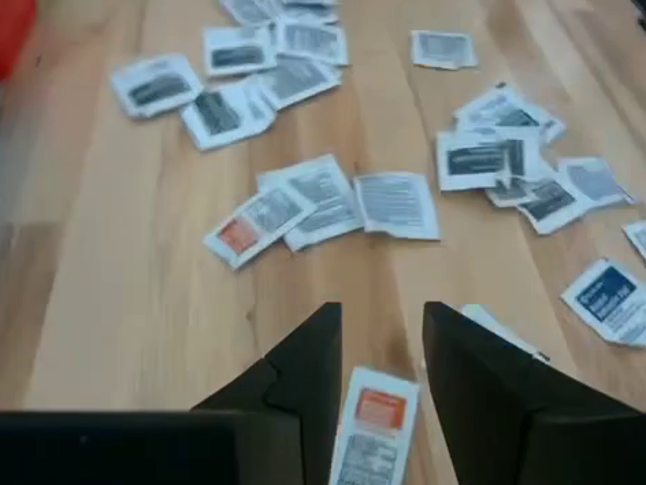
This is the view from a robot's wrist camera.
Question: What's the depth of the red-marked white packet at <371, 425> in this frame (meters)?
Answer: 0.200 meters from the camera.

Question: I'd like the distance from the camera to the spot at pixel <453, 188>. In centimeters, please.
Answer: Its depth is about 27.3 centimeters.

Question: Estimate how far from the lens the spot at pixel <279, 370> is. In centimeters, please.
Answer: The depth is 7.0 centimeters.

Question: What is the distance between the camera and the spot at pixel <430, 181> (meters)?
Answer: Looks like 0.283 meters.

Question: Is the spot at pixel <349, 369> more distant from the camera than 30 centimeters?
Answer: no

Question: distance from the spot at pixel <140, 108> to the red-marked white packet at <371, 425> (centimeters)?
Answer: Around 23.9 centimeters.

